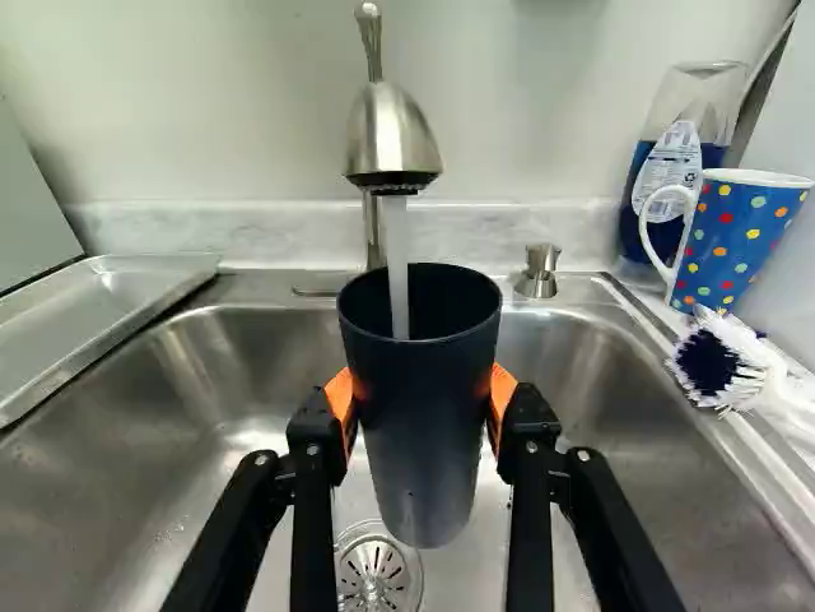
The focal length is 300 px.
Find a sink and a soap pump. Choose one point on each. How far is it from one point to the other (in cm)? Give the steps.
Sink: pixel (610, 383), depth ≈ 33.0 cm
Soap pump: pixel (540, 270), depth ≈ 37.5 cm
Difference across the image ≈ 14.2 cm
Depth difference = 37.5 − 33.0 = 4.5 cm
Straight-line distance = √(difference across the image² + depth difference²) = √(14.2² + 4.5²) = 14.9 cm
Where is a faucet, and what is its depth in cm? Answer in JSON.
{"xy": [391, 134], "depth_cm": 14.4}
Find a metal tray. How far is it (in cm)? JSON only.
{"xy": [97, 313], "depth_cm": 38.0}
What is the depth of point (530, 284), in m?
0.386
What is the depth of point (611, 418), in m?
0.330
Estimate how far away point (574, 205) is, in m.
0.422
